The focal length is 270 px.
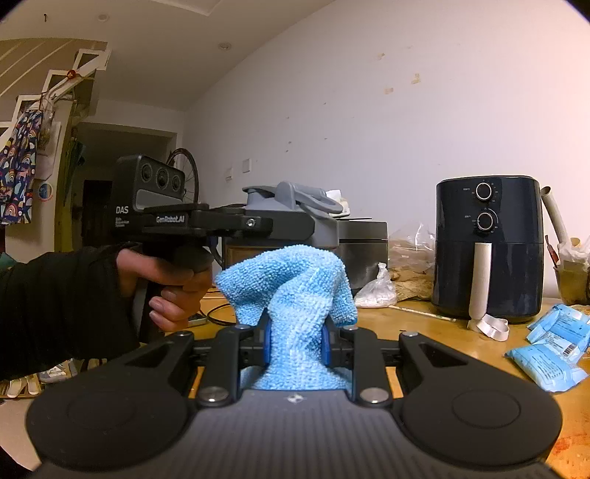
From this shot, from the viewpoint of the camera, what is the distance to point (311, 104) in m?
1.318

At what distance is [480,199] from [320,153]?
976mm

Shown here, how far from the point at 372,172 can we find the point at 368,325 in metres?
0.786

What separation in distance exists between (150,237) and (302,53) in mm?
1638

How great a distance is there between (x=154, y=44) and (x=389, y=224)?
2.065 m

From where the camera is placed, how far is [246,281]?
4.84 inches

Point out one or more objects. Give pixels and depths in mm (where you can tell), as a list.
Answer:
- wooden table (424,332)
- black air fryer (487,247): 379 mm
- light blue microfibre cloth (291,287): 116 mm

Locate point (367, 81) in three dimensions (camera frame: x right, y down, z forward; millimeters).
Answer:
(339, -772, 1064)

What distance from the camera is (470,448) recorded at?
0.106 feet

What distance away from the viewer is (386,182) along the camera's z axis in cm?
104.3

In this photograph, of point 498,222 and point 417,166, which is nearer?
point 498,222

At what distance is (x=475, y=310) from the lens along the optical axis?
37.9cm

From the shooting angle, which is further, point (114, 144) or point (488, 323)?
point (114, 144)

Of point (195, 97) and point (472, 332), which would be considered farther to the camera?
point (195, 97)

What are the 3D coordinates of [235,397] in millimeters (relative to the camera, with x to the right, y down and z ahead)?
(-13, 34, 55)

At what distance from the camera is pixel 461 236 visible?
457mm

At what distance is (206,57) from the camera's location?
1.712 meters

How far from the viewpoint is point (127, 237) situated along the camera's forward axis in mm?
208
